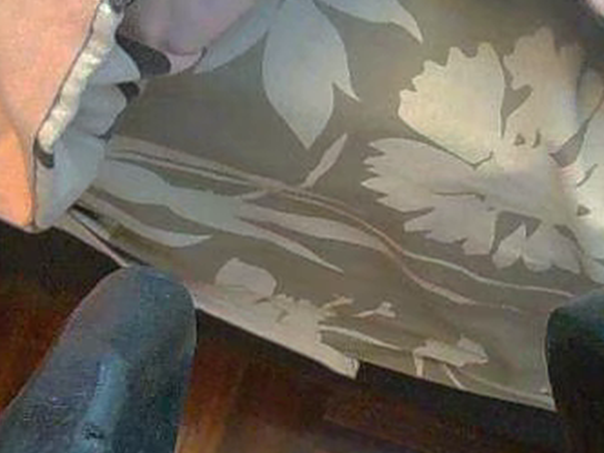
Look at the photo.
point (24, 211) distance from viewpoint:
250 mm
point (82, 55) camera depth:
180 mm
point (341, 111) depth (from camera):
261 mm
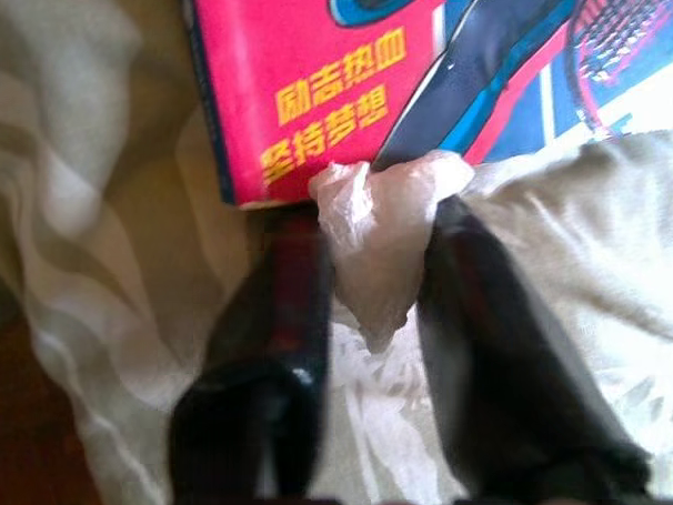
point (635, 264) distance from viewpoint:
120 mm
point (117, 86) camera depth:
75 mm
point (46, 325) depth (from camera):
95 mm
